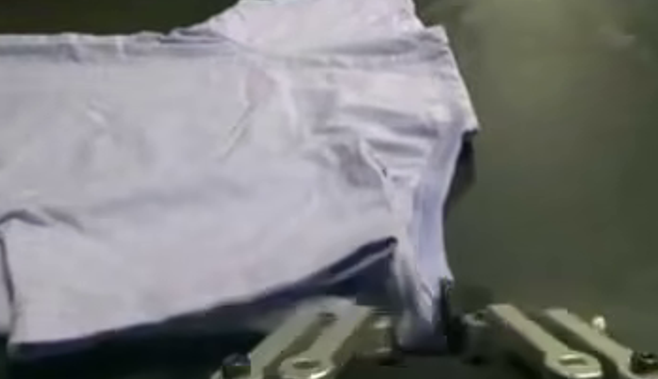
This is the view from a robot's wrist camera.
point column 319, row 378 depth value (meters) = 0.151
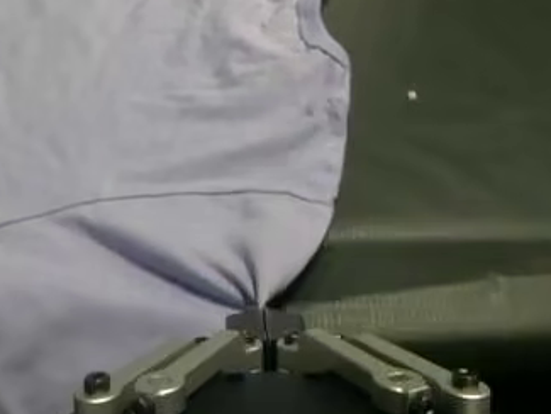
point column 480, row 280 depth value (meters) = 0.265
